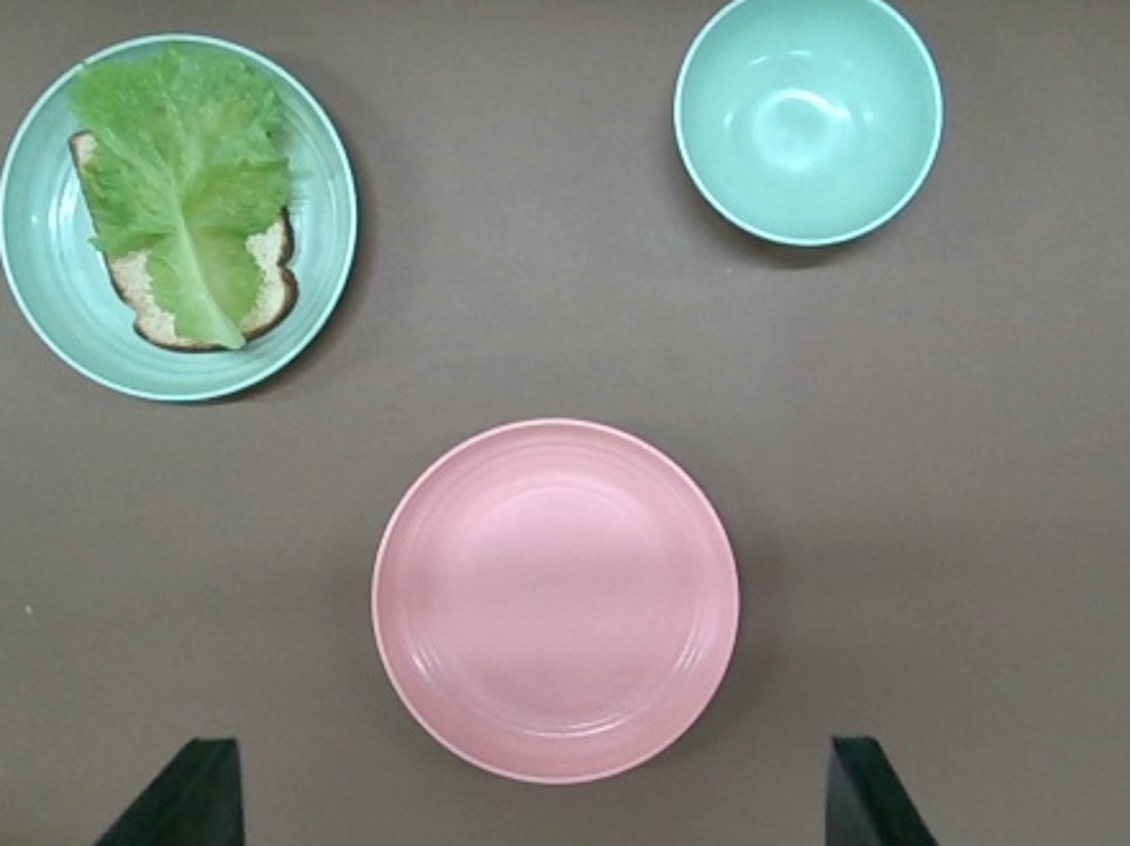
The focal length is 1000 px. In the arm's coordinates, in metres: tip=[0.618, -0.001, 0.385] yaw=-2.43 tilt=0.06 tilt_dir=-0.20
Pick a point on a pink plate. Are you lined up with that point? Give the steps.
Pink plate: pixel (554, 601)
Going straight down, the gripper lands at: (609, 469)
Error right in the picture ≈ -0.032 m
Error up in the picture ≈ -0.074 m
Picture right, in the arm's axes = (cos(yaw), sin(yaw)) = (cos(-2.43), sin(-2.43)) = (-0.757, -0.653)
Picture up, in the arm's axes = (-sin(yaw), cos(yaw)) = (0.653, -0.757)
Move = error right × picture right + error up × picture up = -0.032 × (-0.757, -0.653) + (-0.074) × (0.653, -0.757) = (-0.024, 0.077) m
Goal = tip + move = (0.618, -0.001) + (-0.024, 0.077) = (0.594, 0.076) m
Distance to move = √((-0.024)² + 0.077²) = 0.081 m
Lined up (within 0.02 m)? 0.081 ≥ 0.02, so no
